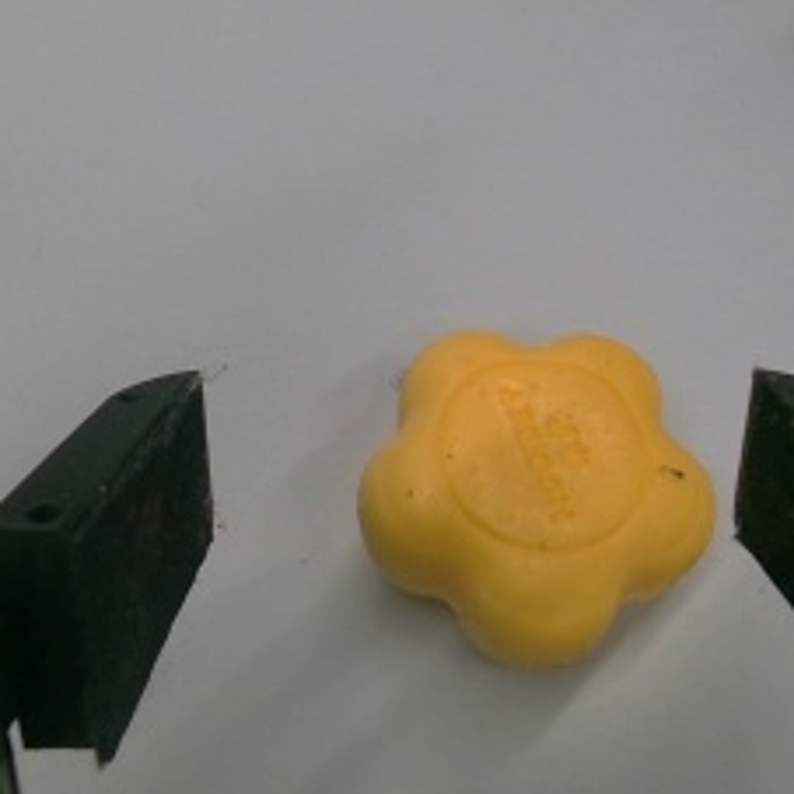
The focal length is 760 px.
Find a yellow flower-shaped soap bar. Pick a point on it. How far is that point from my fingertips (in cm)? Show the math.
Where the fingertips would meet: at (460, 425), depth ≈ 11.4 cm
Yellow flower-shaped soap bar: at (536, 501), depth ≈ 13.1 cm
Ahead = object depth − fingertip depth = 13.1 − 11.4 = 1.7 cm
Right of the fingertips ≈ 1.5 cm
Down from the fingertips ≈ 1.4 cm
Straight-line distance = √(ahead² + right² + down²) = √(1.7² + 1.5² + 1.4²) = 2.7 cm
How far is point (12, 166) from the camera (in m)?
0.218
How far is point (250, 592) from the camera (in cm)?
15.7
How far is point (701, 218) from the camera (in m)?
0.212
